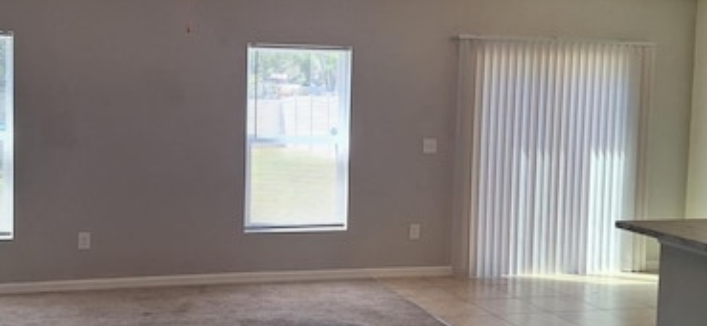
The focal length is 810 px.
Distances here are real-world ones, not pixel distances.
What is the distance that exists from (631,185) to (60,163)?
446cm

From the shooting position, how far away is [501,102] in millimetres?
6288

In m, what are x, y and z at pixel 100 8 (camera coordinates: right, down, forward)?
(-1.70, -1.04, 5.30)

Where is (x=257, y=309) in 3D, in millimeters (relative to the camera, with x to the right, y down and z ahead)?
(-611, 929, 5122)

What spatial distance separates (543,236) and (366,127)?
1.71 meters

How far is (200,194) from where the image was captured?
569 cm

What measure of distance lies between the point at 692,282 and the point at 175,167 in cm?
333

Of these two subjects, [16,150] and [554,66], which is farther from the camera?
[554,66]

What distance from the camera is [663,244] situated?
4.08m

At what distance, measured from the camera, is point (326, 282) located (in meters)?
5.97

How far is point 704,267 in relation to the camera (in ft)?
12.7

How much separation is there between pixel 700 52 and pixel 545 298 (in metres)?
2.58

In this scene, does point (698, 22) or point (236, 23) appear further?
point (698, 22)

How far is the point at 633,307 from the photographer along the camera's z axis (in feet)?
18.6

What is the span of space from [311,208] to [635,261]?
278 cm

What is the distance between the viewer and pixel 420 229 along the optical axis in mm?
6297

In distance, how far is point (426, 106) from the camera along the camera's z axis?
6.17 metres

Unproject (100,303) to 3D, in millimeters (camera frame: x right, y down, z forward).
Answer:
(-1619, 901, 5089)

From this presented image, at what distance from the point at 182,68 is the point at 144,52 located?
28 cm

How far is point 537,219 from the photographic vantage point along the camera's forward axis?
6523mm
